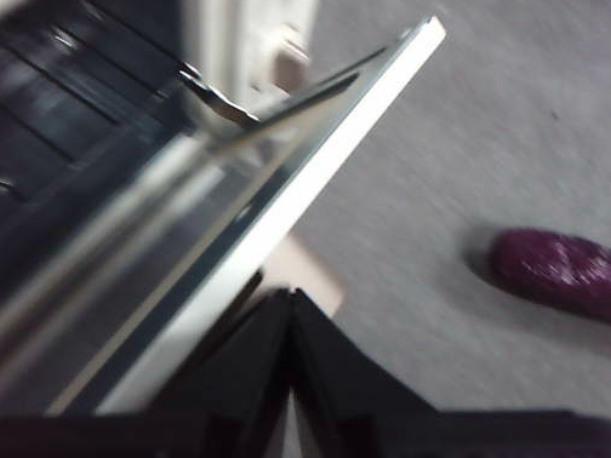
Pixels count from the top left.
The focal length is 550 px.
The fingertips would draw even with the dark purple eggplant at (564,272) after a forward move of 15.4 centimetres.
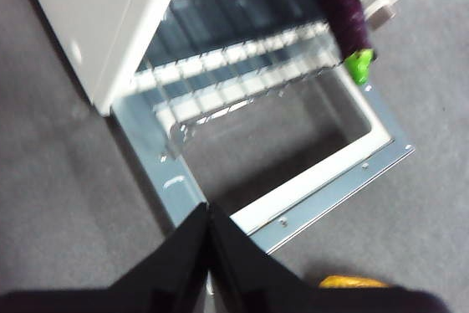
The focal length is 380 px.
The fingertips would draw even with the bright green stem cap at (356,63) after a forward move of 24.7 centimetres.
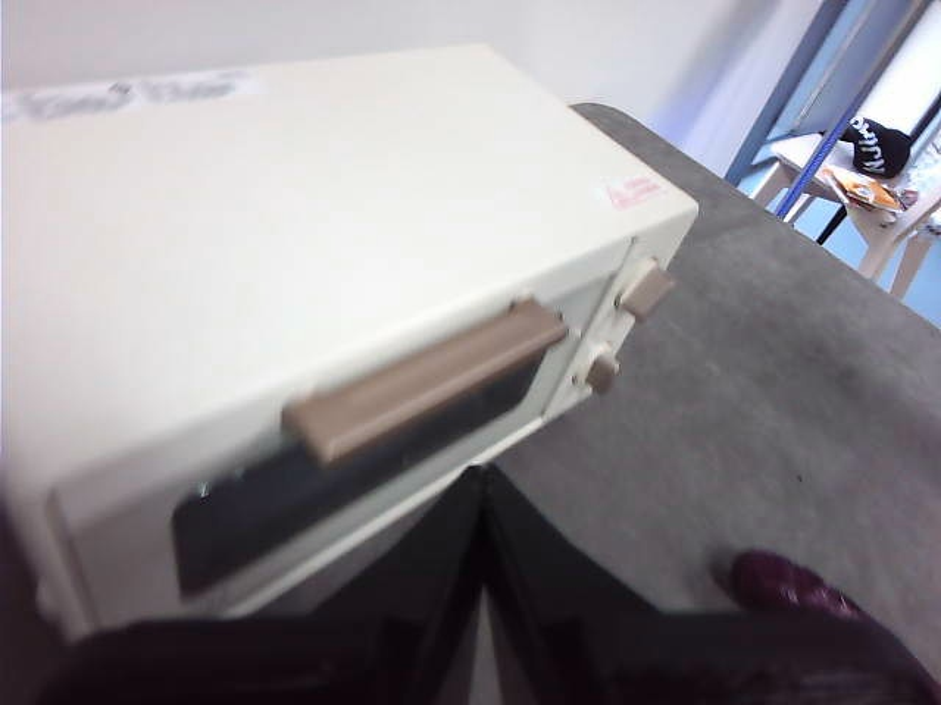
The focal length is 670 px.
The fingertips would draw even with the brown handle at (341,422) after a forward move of 11.4 centimetres.
